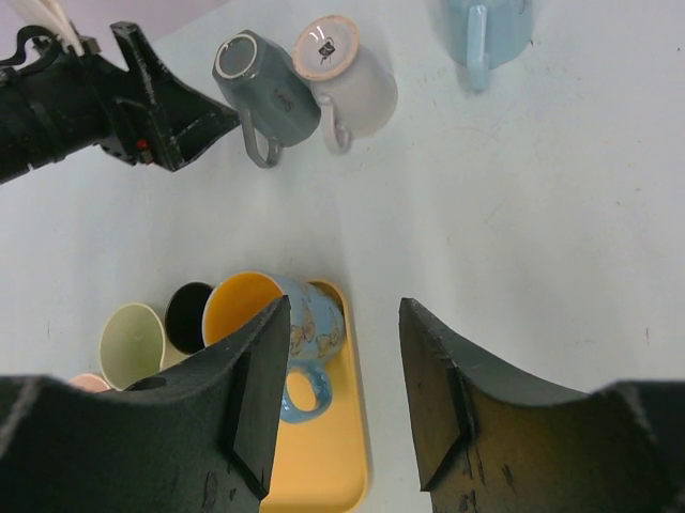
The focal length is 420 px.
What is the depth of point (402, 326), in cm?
13.7
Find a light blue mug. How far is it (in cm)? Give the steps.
Location: (488, 31)
Edges: (448, 45), (526, 45)
Size in the image = 526 - 448 = 78 px
Physical size ≈ 7.3 cm
Depth = focal length · physical size / size in the image = 420 · 7.3 / 78 = 39.3 cm
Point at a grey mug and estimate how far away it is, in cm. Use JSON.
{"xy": [253, 72], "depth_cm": 38.5}
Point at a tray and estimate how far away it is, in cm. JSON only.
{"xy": [319, 476], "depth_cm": 40.0}
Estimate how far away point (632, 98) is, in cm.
36.4
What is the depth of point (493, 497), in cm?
6.3
